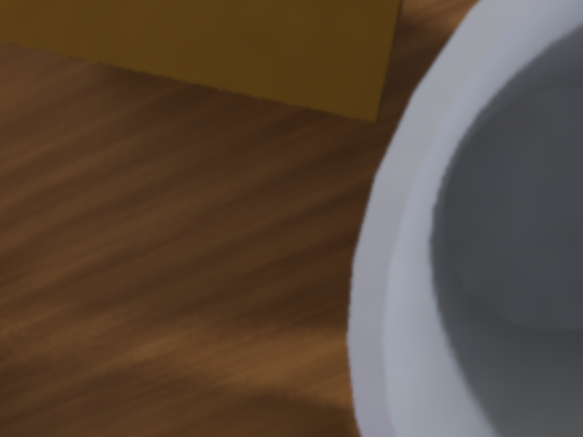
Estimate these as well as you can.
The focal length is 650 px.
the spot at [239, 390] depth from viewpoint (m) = 0.150
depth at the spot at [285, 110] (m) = 0.140
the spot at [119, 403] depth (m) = 0.154
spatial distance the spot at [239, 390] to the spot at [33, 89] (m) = 0.077
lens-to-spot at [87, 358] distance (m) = 0.154
